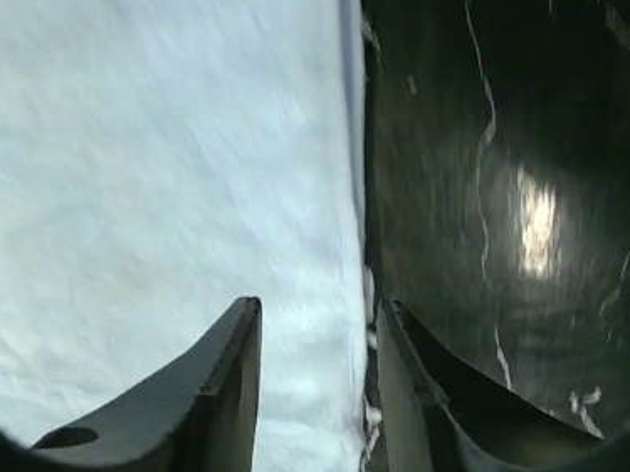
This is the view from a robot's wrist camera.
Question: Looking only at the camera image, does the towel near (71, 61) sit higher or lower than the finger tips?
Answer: In the camera image, the towel near (71, 61) appears higher than the finger tips.

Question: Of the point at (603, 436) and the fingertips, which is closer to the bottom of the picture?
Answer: The point at (603, 436) is closer to the bottom edge than the fingertips.

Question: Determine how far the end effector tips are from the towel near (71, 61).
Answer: Estimated at 0.152 metres.

